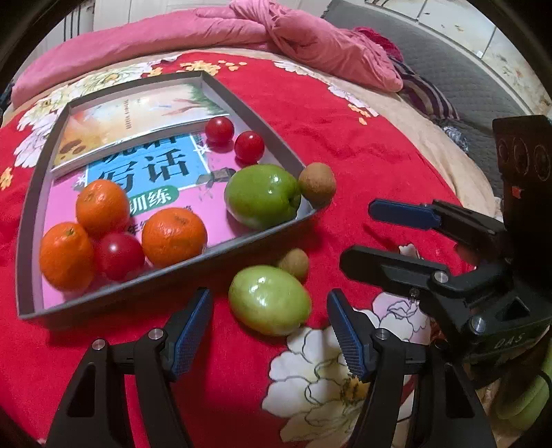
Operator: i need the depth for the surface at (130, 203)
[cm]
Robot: Roughly 13.5 centimetres.
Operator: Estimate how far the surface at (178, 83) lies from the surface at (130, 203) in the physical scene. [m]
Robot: Roughly 0.236 metres.
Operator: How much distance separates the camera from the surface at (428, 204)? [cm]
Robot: Roughly 13.6 centimetres.
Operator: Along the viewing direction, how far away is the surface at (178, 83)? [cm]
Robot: Roughly 24.0 centimetres.
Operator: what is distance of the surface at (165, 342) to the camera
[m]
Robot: Roughly 0.069 metres.
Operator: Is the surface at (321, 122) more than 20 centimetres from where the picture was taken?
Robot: Yes.
